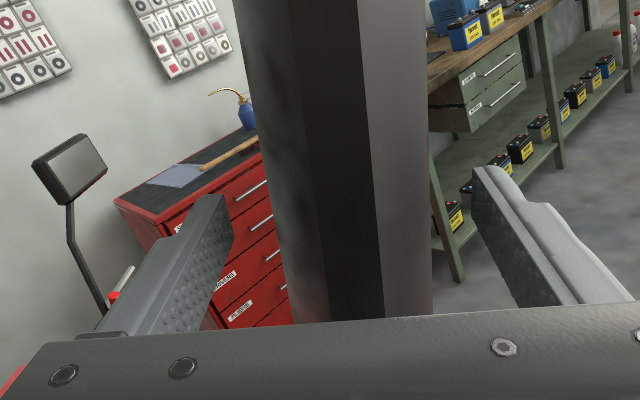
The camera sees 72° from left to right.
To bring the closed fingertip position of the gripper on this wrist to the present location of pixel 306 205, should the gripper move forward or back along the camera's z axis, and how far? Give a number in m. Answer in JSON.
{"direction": "back", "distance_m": 0.023}

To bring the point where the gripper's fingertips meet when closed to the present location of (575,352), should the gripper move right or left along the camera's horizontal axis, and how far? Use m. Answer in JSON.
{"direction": "right", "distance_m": 0.027}

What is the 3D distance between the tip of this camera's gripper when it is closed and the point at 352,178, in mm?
35

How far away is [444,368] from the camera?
6.5 cm

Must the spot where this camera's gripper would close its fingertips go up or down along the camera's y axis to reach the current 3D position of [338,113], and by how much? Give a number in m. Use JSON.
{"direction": "up", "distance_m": 0.025}

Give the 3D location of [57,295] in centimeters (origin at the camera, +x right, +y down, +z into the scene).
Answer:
(-89.8, 32.7, 151.5)

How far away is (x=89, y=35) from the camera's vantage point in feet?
4.848

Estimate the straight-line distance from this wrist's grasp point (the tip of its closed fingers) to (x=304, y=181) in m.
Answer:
0.032

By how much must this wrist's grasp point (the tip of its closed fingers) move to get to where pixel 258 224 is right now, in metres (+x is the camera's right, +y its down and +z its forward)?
(-0.198, 0.073, 1.189)

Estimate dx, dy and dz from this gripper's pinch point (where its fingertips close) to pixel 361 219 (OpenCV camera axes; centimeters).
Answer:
(0.3, 0.4, -2.7)

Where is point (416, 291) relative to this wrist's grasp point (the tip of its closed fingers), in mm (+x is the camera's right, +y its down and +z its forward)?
(27, 34, 8)

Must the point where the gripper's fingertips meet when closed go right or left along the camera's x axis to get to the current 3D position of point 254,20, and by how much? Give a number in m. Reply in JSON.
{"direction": "left", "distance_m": 0.029}

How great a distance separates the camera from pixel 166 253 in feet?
0.422

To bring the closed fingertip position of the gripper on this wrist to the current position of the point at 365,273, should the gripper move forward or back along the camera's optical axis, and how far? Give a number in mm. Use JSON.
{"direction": "back", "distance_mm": 18}

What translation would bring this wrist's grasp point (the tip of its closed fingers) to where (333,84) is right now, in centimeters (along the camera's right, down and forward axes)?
(-0.6, -3.2, -4.6)

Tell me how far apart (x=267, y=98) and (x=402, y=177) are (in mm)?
50

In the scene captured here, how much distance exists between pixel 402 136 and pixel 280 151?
3.9 centimetres

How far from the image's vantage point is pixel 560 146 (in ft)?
7.493

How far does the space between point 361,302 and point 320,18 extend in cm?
9.1

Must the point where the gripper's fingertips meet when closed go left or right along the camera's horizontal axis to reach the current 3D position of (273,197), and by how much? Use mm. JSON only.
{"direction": "left", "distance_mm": 27}
